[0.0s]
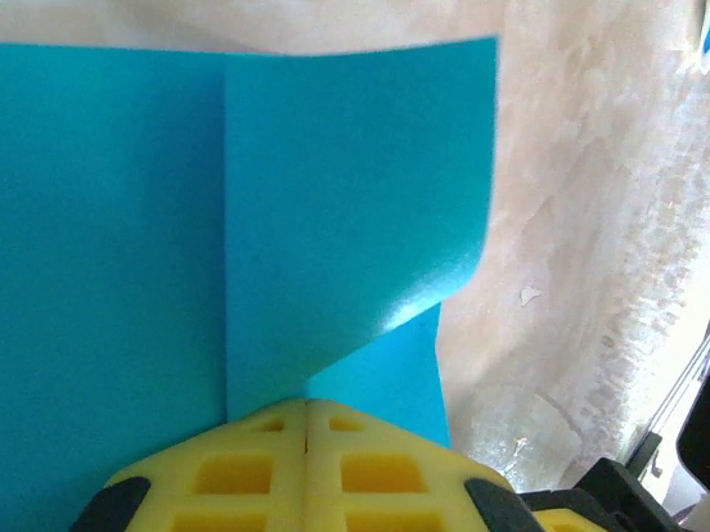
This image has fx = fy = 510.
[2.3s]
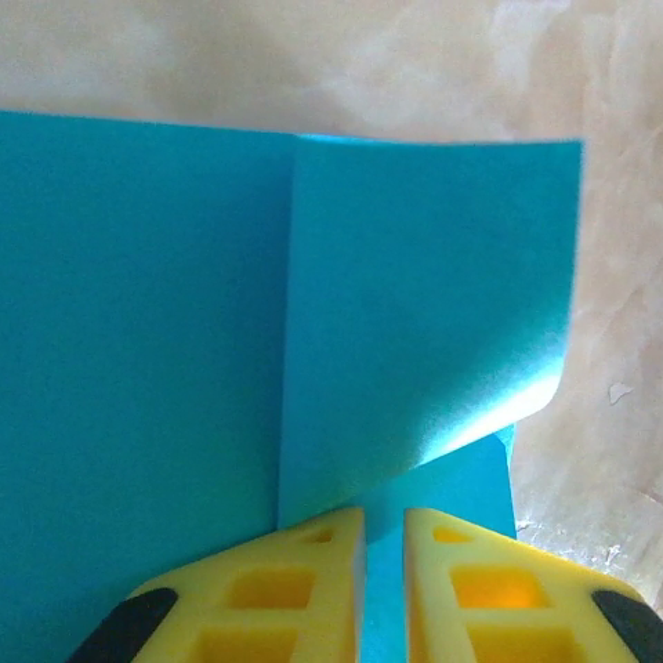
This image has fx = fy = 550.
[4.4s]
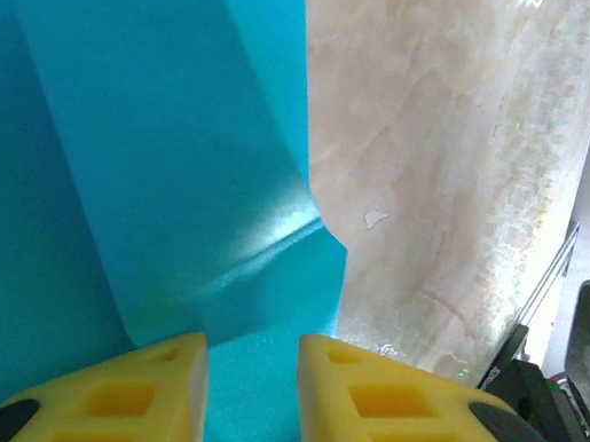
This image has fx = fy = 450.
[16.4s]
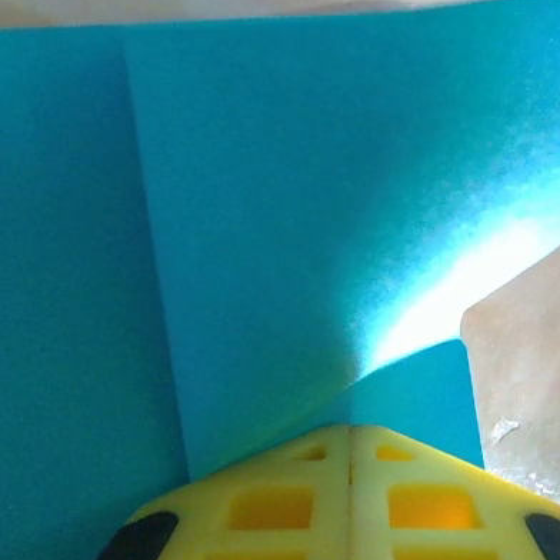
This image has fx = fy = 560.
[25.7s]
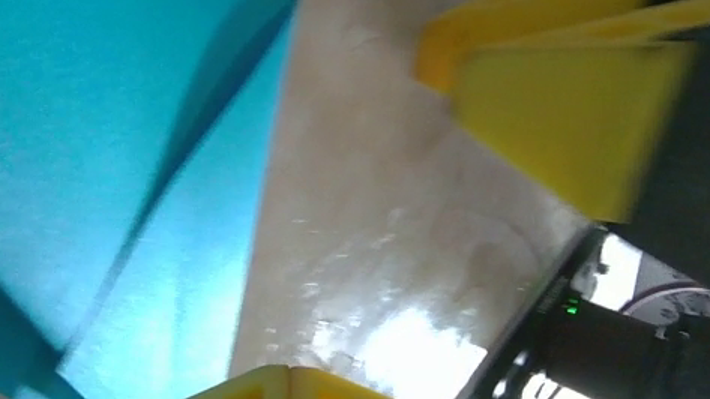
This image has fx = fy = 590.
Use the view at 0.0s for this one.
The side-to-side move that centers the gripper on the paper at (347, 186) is seven millimetres right.
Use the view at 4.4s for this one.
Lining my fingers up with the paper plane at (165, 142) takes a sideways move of sixteen millimetres left.
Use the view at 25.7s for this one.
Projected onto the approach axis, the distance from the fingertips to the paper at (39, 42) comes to twenty-seven millimetres.
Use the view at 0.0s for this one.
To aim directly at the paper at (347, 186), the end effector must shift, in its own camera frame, up.
